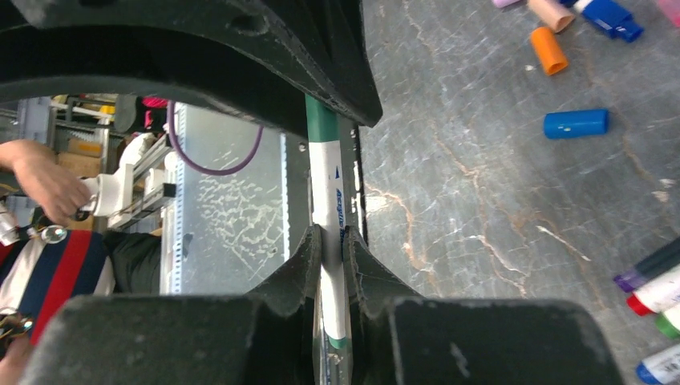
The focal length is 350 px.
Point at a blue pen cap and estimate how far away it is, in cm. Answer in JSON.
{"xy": [570, 124], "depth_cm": 20.4}
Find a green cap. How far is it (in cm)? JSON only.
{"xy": [659, 322], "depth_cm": 17.2}
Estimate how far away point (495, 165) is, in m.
0.247
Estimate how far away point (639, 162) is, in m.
0.190
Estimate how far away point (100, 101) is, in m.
3.092
